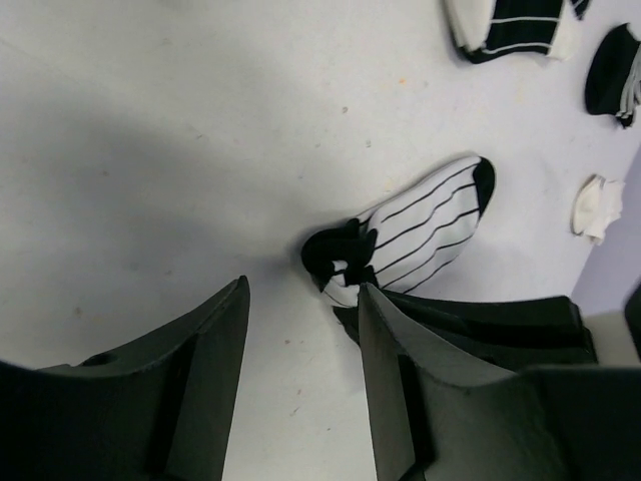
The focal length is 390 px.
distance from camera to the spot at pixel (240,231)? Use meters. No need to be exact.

I'd say 0.17 m.

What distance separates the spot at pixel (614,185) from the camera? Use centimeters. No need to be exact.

The depth is 55 cm.

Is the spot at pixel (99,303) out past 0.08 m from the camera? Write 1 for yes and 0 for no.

1

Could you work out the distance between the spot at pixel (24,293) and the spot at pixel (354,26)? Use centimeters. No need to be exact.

Around 17 cm.

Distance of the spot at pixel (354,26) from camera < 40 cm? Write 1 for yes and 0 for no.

1

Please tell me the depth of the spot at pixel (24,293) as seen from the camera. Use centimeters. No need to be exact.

13 cm, roughly.

